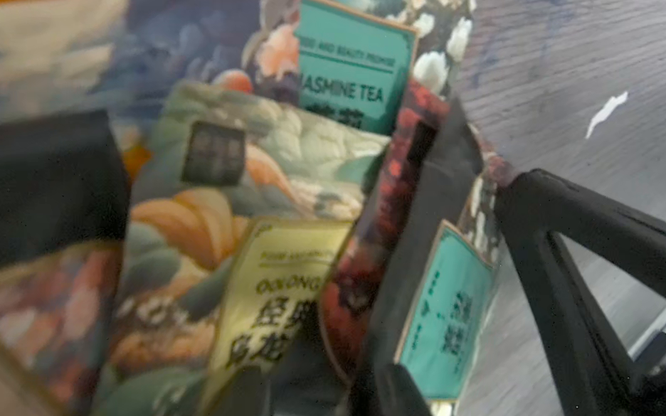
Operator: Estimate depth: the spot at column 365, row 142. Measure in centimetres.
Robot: 8.8 cm
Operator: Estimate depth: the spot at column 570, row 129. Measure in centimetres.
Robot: 17.2 cm
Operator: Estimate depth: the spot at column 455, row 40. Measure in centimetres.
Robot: 10.9 cm
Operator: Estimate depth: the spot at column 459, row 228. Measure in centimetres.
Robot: 11.1 cm
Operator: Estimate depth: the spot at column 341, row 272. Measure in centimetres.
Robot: 8.7 cm
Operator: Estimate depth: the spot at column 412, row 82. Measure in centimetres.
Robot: 9.9 cm
